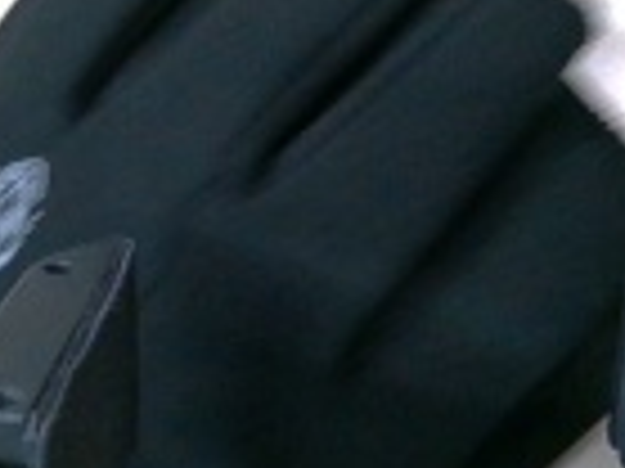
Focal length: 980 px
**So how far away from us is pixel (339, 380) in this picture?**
11.6cm

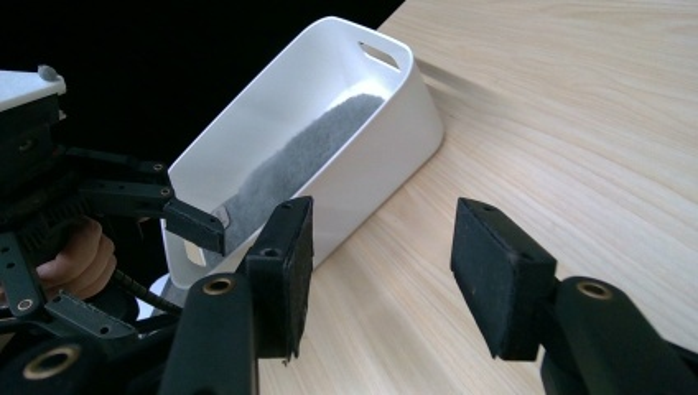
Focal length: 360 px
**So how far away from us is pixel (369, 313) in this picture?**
29.4cm

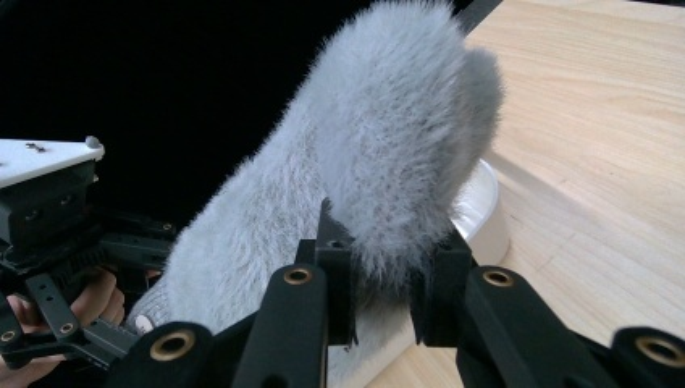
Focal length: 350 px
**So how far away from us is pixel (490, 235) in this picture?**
24.7cm

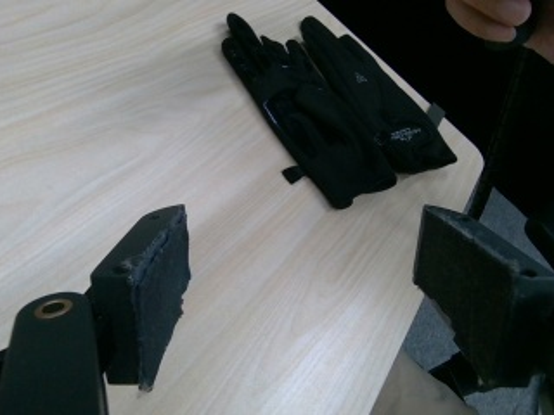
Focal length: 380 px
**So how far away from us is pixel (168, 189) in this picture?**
25.4cm

